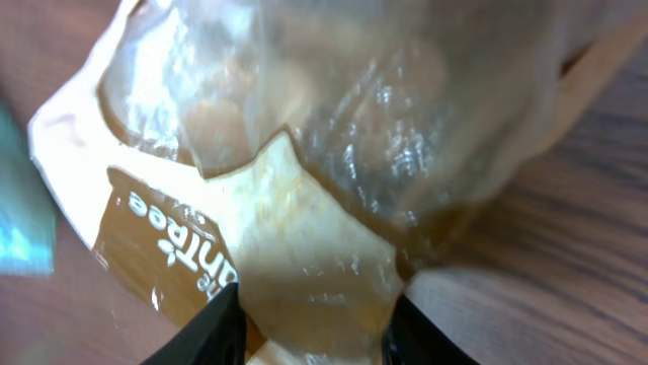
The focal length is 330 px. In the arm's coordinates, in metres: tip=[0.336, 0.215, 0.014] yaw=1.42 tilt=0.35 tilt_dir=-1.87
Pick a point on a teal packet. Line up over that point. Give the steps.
Teal packet: at (27, 213)
Spot straight below the gripper: (320, 301)
Offset right in the image ≈ -0.144 m
Offset up in the image ≈ -0.001 m
Image right, in the arm's axes = (cos(yaw), sin(yaw)) = (cos(1.42), sin(1.42)) = (0.150, 0.989)
Image up, in the arm's axes = (-sin(yaw), cos(yaw)) = (-0.989, 0.150)
Move = offset right × image right + offset up × image up = -0.144 × (0.150, 0.989) + (-0.001) × (-0.989, 0.150) = (-0.021, -0.143) m
New position = tip + move = (0.336, 0.215) + (-0.021, -0.143) = (0.315, 0.072) m
Length of the move = √((-0.021)² + (-0.143)²) = 0.145 m
Lined up already (within 0.02 m)? 0.145 ≥ 0.02, so no
